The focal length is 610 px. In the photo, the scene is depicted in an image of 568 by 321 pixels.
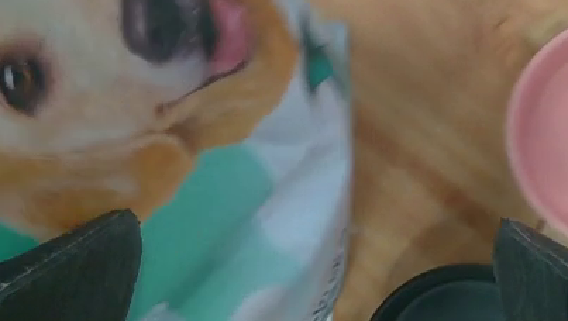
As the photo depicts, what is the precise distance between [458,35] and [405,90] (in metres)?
0.048

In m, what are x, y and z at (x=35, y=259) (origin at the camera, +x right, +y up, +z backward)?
(-0.045, -0.018, -0.115)

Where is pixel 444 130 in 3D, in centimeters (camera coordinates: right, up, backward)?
(10.1, 1.9, -37.1)

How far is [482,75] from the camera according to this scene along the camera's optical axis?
0.367 m

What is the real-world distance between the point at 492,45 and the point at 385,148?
93 mm

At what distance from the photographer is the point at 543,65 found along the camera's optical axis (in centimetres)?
31.2

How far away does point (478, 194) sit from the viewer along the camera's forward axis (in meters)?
0.360

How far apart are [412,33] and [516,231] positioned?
0.277 meters

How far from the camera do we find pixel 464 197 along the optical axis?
0.363 meters

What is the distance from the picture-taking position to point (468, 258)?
0.358 meters

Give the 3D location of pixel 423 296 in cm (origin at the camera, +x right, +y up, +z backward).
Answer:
(7.9, -7.7, -33.6)

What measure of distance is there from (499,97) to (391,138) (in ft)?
0.235

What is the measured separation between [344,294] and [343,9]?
187 millimetres

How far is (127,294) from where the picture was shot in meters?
0.146

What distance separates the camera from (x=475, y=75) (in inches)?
14.49

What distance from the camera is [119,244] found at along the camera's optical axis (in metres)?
0.141

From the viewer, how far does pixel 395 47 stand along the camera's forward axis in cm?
38.7

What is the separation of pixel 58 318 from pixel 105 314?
21 millimetres
